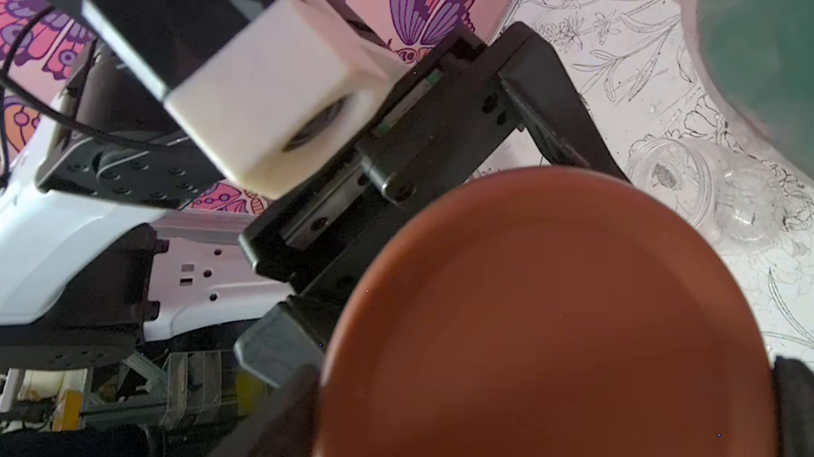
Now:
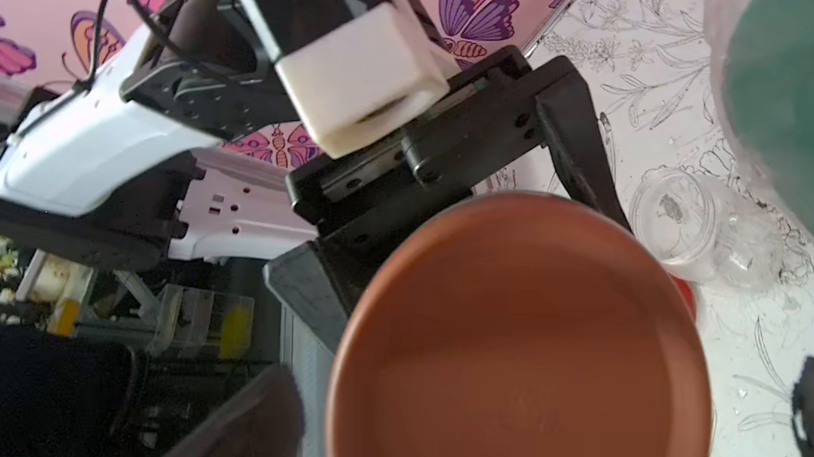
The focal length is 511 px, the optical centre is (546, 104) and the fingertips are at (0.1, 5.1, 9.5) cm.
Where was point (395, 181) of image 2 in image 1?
[366, 209]
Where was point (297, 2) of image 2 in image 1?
[174, 21]
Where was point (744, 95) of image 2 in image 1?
[723, 47]
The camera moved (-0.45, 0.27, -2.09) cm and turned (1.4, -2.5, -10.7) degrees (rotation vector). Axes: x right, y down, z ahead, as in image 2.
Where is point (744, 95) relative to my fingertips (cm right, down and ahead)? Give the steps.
Same point in image 1: (723, 47)
Lens distortion: small
With the camera's turn undone = (723, 47) rotated by (-1.4, 2.5, 10.7) degrees = (754, 95)
Parallax in x = 754 - 744 = 10 px
Pixels from centre = 754 - 546 = 208 px
Depth = (focal length · move right - pixels from centre · move ahead) / parallax = (511 · (-0.45) - 208 · (-2.09)) / 10 = (-229.95 - (-434.72)) / 10 = 204.77 / 10 = 20.5 cm
Right of the camera = (x - centre x) · depth / focal length = (744 - 546) · 20.5 / 511 = 7.9 cm
Down from the camera = (y - centre y) · depth / focal length = (95 - 104) · 20.5 / 511 = -0.4 cm
Offset = (right, down, depth) - fingertips = (7.9, -0.4, 20.5) - (0.1, 5.1, 9.5) = (7.8, -5.5, 11.0) cm
If I closed now, would that point be between the fingertips? no
